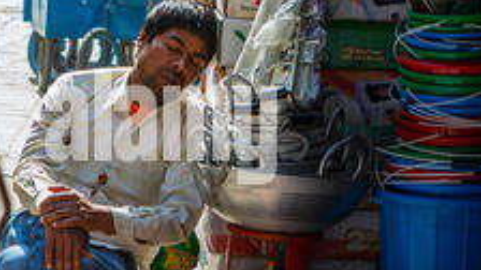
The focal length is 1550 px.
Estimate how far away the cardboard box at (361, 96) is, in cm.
613.3
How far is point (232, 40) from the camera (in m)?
6.891
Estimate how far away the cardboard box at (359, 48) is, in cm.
610.5
